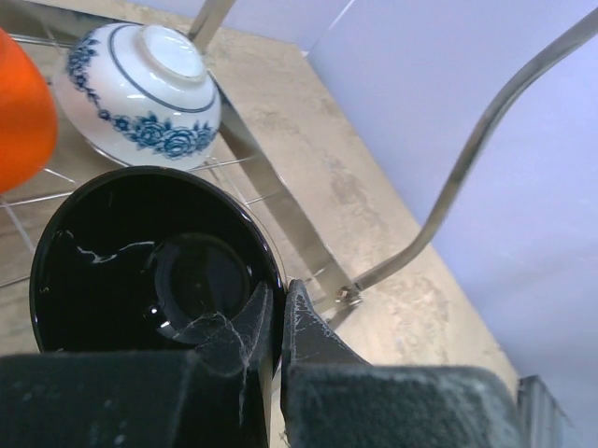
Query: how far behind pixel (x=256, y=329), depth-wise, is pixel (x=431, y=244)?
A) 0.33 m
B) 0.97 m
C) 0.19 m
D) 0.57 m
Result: D
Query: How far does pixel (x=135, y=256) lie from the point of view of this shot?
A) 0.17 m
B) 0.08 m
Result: A
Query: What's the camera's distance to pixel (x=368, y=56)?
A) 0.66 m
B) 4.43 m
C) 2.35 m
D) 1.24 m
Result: A
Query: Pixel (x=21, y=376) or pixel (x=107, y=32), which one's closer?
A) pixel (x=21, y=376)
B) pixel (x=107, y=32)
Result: A
